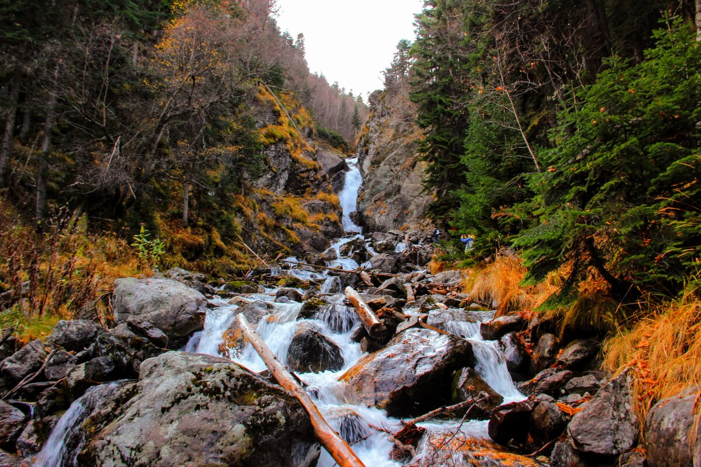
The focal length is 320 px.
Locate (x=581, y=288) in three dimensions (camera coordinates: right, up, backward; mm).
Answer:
(3182, -760, -4367)

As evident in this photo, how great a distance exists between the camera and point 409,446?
3527 mm

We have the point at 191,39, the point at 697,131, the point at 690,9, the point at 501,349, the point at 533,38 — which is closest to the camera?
the point at 697,131

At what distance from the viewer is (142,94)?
1292 centimetres

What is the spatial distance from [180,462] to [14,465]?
1.74 m

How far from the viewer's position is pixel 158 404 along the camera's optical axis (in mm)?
2754

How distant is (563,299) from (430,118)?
1473 centimetres

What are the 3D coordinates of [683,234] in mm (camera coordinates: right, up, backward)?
(3021, -13, -2875)

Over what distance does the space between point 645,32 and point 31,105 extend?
16.8 metres

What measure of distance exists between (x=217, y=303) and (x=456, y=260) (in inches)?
269

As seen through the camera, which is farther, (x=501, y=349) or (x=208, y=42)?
(x=208, y=42)

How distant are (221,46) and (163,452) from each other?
1271 centimetres

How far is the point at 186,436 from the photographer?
2.59 meters

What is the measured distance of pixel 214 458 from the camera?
8.23ft

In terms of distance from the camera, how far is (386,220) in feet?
87.1

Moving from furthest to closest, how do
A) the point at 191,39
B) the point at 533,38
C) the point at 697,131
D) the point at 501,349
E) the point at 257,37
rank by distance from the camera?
the point at 257,37 > the point at 191,39 > the point at 533,38 > the point at 501,349 > the point at 697,131

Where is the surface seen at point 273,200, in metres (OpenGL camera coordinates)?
(-5.68, 2.44, -23.45)

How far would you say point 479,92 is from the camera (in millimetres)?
8492

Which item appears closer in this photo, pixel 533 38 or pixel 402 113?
pixel 533 38

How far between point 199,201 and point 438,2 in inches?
716

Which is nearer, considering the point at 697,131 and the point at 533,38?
the point at 697,131

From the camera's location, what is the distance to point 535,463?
9.64 feet

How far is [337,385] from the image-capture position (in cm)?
478
